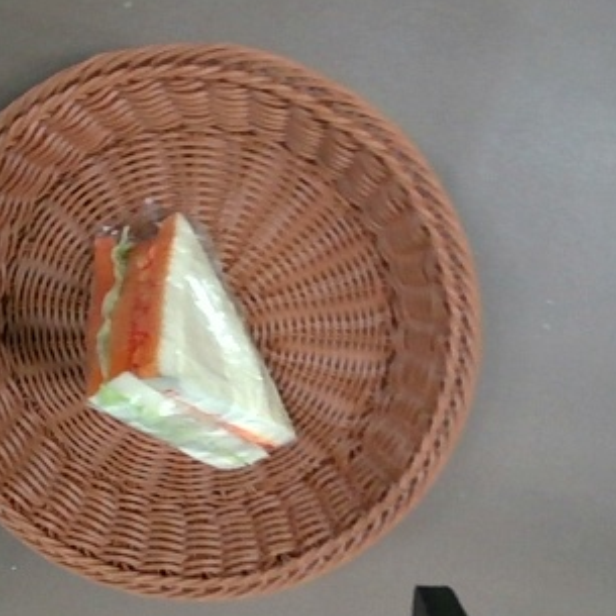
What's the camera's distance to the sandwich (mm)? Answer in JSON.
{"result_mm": 341}
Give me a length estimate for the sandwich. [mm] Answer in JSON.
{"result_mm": 139}
